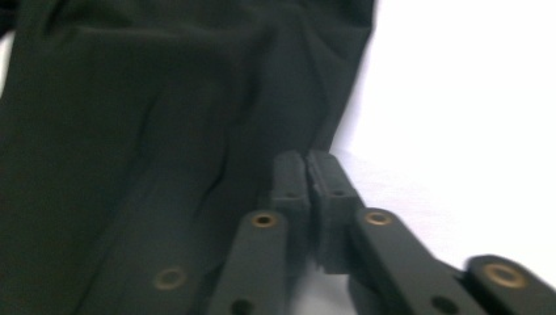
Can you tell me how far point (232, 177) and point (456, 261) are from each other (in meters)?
0.082

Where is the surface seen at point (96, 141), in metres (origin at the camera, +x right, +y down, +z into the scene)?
(-0.086, -0.008, 0.135)

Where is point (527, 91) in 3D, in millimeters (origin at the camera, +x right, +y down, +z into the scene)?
(110, -29, 124)

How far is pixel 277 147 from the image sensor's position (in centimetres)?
11.2

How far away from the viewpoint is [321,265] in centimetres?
7.6

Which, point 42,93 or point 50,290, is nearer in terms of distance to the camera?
point 50,290

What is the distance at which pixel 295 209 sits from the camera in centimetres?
7.4

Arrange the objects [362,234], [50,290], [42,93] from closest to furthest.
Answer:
1. [362,234]
2. [50,290]
3. [42,93]

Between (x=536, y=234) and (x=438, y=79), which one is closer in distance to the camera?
(x=536, y=234)

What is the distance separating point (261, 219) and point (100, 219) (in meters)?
0.078

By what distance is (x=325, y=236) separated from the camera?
74 mm

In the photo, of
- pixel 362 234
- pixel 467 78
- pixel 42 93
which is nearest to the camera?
pixel 362 234

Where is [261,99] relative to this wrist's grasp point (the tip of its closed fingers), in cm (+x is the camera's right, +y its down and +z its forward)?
(-1.6, -3.2, 1.1)

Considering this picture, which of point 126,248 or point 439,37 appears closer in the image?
point 126,248

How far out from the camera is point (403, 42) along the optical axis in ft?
0.466

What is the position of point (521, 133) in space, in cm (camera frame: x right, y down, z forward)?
(10.1, -1.0, 11.7)

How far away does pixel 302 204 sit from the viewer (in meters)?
0.074

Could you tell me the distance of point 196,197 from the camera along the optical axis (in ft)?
0.351

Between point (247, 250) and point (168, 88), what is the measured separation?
104 mm

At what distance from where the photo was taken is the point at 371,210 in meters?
0.071

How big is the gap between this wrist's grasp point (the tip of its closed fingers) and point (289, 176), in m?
0.028

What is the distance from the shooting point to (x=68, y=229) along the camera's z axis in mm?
113

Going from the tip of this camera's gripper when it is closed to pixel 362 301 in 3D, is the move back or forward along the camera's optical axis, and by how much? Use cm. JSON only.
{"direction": "back", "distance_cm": 4.6}

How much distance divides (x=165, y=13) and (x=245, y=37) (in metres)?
0.064

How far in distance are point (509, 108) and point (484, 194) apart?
0.043 meters

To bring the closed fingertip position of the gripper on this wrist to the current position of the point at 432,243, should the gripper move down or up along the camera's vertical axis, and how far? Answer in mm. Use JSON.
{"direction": "down", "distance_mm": 25}

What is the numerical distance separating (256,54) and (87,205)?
99mm
